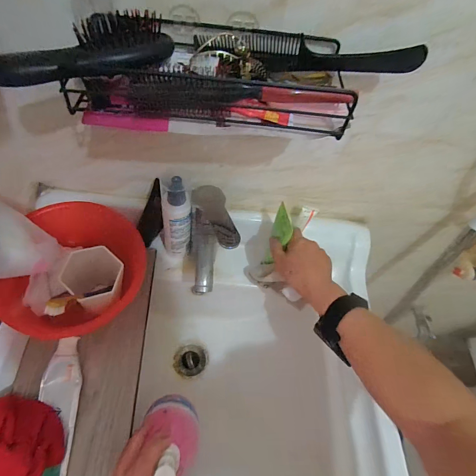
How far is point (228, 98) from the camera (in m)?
0.287
